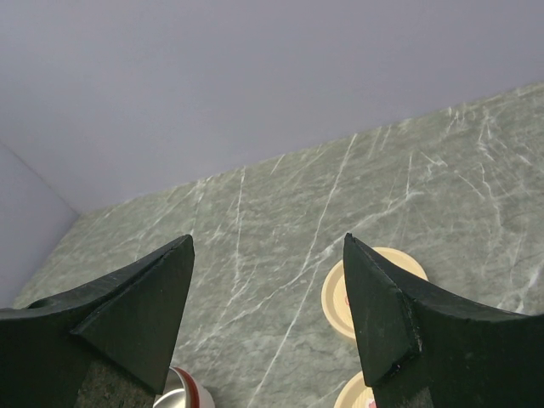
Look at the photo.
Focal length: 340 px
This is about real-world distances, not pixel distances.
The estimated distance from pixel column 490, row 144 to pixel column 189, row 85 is 51.5 cm.
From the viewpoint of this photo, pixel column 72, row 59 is 63.8 cm away.
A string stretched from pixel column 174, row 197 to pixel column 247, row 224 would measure 26.6 cm.
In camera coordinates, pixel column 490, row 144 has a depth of 46.5 cm.
